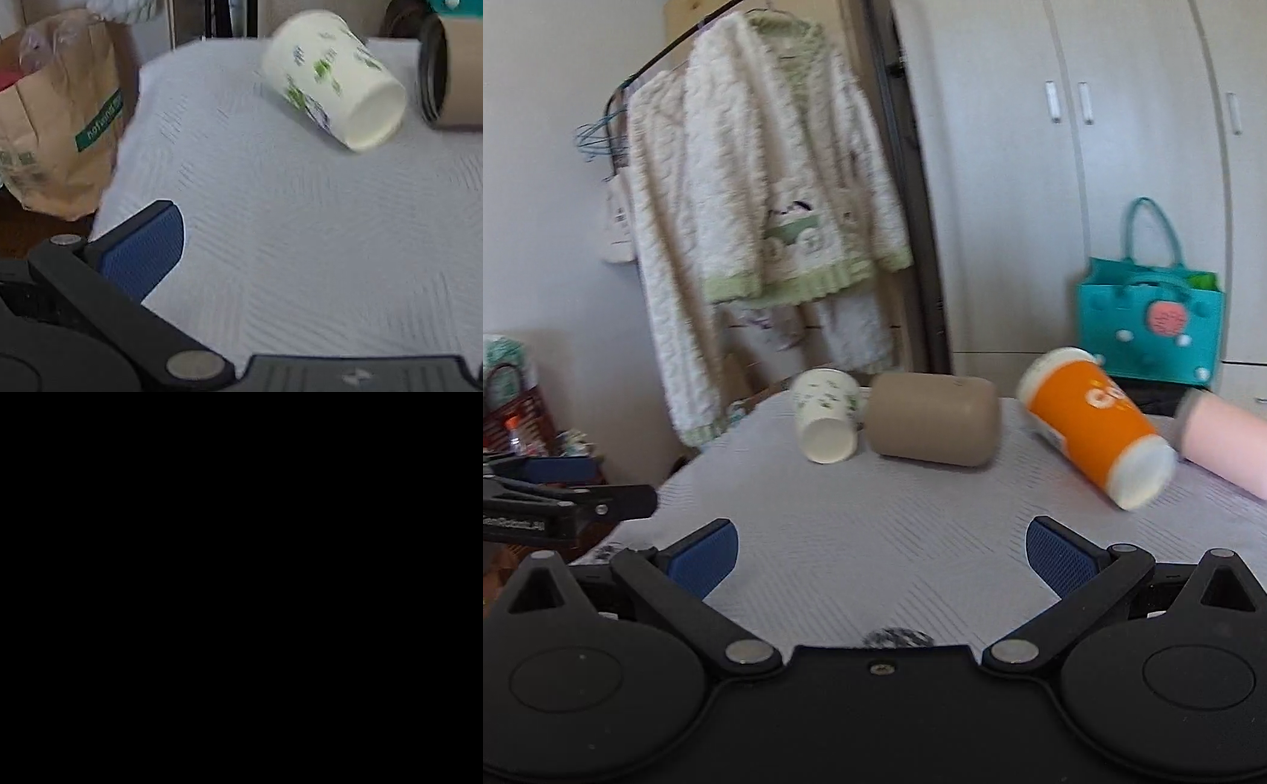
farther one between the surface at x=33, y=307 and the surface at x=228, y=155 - the surface at x=228, y=155
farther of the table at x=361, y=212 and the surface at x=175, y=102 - the surface at x=175, y=102
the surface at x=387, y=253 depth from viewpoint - 28.2 cm
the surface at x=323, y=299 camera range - 26.4 cm
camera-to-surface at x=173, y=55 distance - 44.0 cm
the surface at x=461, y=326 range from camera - 24.3 cm
